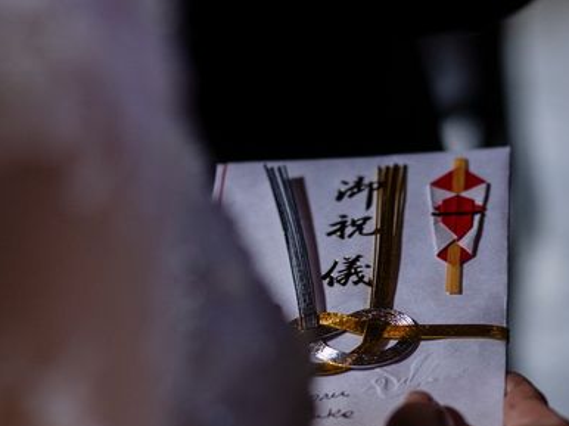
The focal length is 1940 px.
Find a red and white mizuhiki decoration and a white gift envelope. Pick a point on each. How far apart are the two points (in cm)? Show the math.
Red and white mizuhiki decoration: pixel (457, 218), depth ≈ 73.1 cm
White gift envelope: pixel (382, 285), depth ≈ 71.6 cm
Offset in the image plane ≈ 3.8 cm
Depth offset = 73.1 - 71.6 = 1.5 cm
Total distance = √(offset in the image plane² + depth offset²) = √(3.8² + 1.5²) = 4.1 cm
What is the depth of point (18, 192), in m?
0.466
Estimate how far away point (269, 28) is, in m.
0.901
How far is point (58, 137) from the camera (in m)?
0.472
